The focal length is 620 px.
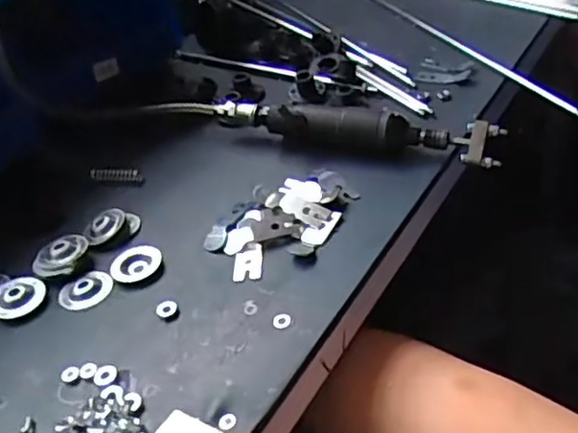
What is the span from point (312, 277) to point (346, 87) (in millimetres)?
263

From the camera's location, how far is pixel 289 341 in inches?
16.99

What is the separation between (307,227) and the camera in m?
0.52

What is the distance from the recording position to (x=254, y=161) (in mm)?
637

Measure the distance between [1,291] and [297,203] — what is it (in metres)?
0.24

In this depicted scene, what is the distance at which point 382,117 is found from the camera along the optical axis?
1.871ft

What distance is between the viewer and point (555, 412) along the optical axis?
0.44 metres

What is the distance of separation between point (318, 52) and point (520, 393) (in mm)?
476

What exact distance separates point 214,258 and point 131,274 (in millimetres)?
64

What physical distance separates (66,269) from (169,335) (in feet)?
0.39

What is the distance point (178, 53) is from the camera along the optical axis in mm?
835

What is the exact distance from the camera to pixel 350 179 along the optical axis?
0.55 m

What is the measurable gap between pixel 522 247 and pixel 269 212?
48.6cm

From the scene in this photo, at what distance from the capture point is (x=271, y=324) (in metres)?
0.45

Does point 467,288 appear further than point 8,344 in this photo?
Yes

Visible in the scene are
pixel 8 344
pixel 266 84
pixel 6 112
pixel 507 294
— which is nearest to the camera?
pixel 8 344

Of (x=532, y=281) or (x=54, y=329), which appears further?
(x=532, y=281)

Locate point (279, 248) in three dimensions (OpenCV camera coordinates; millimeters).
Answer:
(-6, 26, 504)

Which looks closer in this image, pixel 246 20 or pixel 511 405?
pixel 511 405

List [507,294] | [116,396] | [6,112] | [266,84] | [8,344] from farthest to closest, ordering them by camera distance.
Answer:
[507,294]
[266,84]
[6,112]
[8,344]
[116,396]

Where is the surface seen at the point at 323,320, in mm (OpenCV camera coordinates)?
(26, 74, 443)

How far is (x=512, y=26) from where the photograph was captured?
819 mm

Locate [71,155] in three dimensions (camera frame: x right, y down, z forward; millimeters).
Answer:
(-205, -59, 627)
